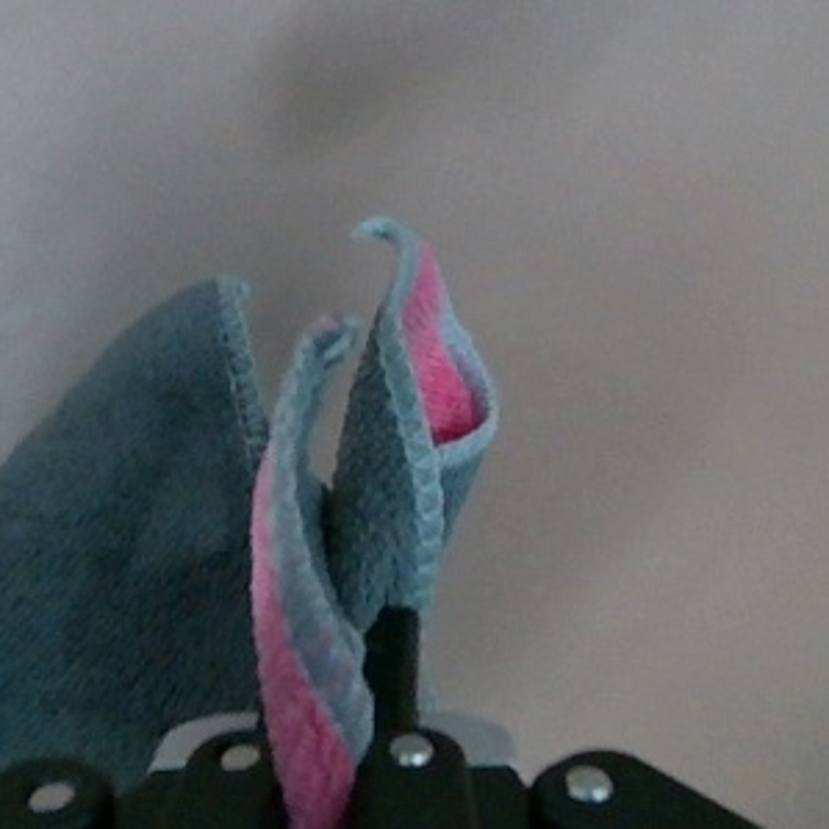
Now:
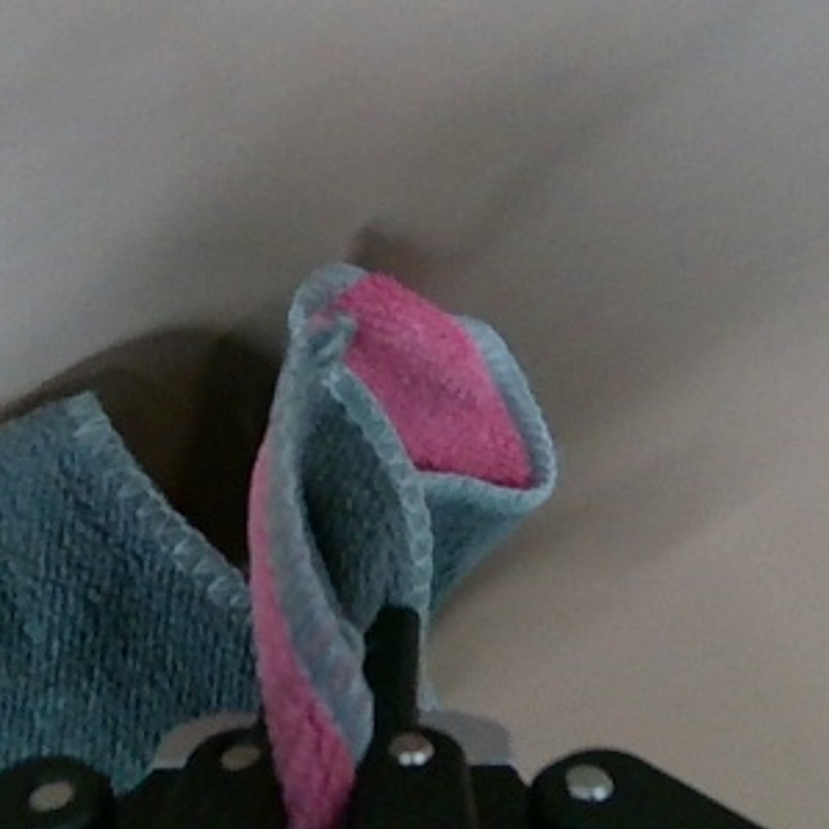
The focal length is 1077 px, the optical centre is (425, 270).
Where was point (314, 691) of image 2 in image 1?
on the gripper
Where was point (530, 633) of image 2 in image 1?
out of view
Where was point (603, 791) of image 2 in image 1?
on the gripper
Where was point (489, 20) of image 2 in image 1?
out of view
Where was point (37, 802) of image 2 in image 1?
on the gripper
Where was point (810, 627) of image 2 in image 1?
out of view
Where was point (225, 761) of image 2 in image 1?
on the gripper
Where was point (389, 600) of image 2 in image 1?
on the gripper
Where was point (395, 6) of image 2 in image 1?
out of view
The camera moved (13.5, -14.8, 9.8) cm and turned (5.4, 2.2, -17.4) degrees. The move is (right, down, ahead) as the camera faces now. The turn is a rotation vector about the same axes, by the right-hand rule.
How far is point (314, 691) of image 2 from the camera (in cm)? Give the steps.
In image 1: it moves with the camera, so can't triangulate
Depth by eye ≈ 11.5 cm
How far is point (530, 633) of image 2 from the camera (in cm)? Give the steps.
In image 1: out of view, so can't triangulate
Depth by eye ≈ 20.2 cm
